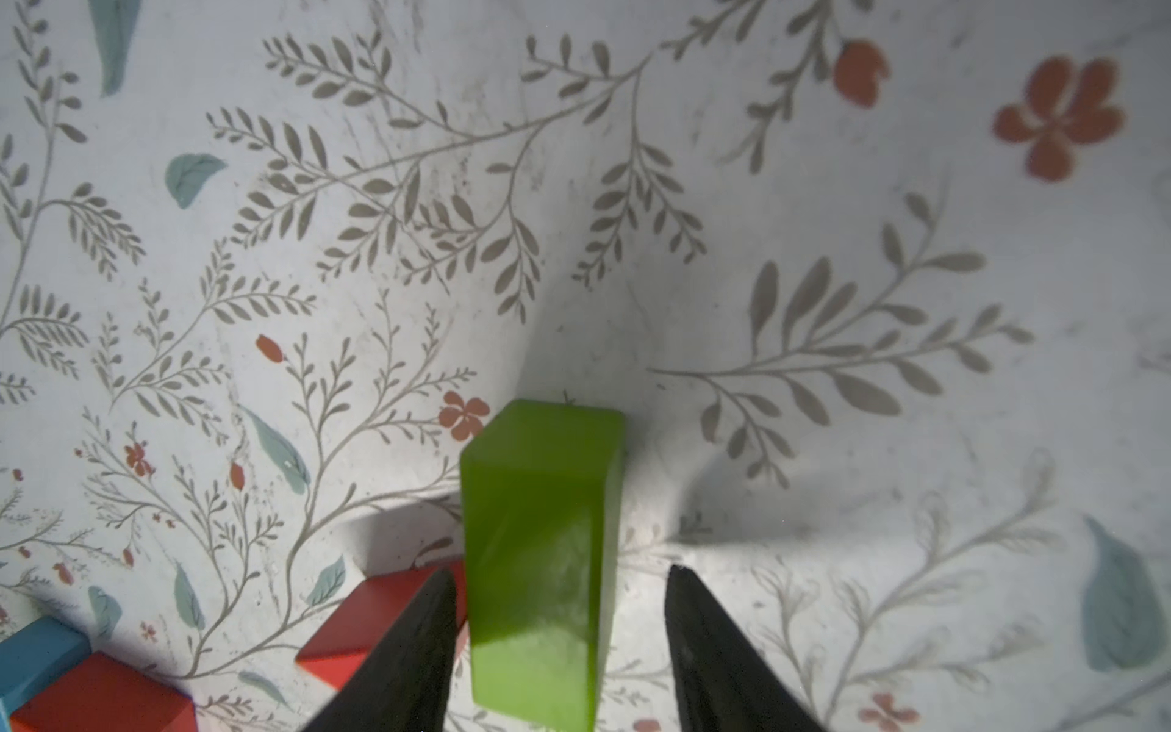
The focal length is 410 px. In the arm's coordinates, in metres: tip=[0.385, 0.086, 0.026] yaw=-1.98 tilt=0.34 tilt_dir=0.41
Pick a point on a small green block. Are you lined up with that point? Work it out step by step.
Small green block: pixel (538, 557)
Where the gripper would land: (569, 593)
Error right in the picture: about -0.003 m
Error up in the picture: about 0.018 m
Picture right, in the arm's axes = (cos(yaw), sin(yaw)) = (cos(-1.98), sin(-1.98)) = (-0.398, -0.917)
Picture up, in the arm's axes = (-sin(yaw), cos(yaw)) = (0.917, -0.398)
Move = error right * picture right + error up * picture up = -0.003 * (-0.398, -0.917) + 0.018 * (0.917, -0.398) = (0.018, -0.004) m
Target = tip + move = (0.385, 0.086) + (0.018, -0.004) = (0.403, 0.082) m
Distance to move = sqrt(0.018^2 + (-0.004)^2) = 0.018 m
Lined up (within 0.02 m)? 0.018 < 0.02, so yes
